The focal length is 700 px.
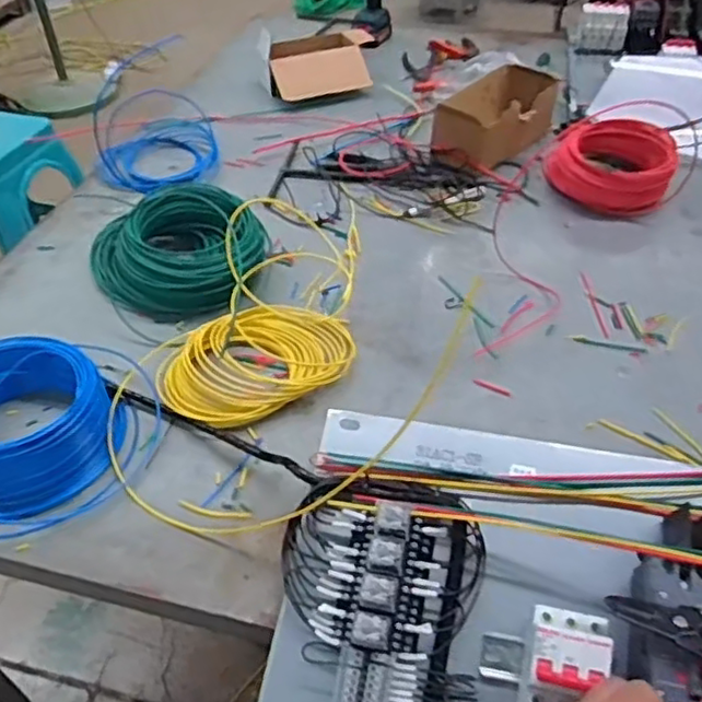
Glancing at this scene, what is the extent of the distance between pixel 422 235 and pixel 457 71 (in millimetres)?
488

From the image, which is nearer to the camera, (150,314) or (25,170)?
(150,314)

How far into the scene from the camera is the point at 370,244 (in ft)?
3.37

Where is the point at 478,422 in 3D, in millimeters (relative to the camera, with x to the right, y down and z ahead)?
(137, 78, 758)

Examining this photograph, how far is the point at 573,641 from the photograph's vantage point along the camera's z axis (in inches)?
19.57

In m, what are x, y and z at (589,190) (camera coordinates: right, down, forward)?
(0.350, -0.234, 1.063)

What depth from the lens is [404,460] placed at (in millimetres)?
642

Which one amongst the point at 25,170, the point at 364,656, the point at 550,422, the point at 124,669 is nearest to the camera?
the point at 364,656

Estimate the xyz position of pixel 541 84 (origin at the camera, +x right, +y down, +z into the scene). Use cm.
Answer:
(30.5, -42.5, 117.2)

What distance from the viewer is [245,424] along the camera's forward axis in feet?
2.47

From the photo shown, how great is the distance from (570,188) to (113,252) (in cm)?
66.8

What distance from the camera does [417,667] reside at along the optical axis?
541 mm

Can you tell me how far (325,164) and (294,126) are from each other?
0.478ft

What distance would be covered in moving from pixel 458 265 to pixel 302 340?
0.862 ft

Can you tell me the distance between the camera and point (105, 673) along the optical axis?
3.773 ft

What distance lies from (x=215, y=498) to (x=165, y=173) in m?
0.69

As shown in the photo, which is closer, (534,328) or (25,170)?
(534,328)

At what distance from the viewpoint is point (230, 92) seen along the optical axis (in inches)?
55.99

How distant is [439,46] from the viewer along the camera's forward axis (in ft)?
4.95

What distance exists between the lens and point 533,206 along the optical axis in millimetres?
1100

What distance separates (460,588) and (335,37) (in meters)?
1.24

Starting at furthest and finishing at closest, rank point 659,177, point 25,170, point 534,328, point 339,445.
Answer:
point 25,170
point 659,177
point 534,328
point 339,445

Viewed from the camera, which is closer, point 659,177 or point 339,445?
point 339,445
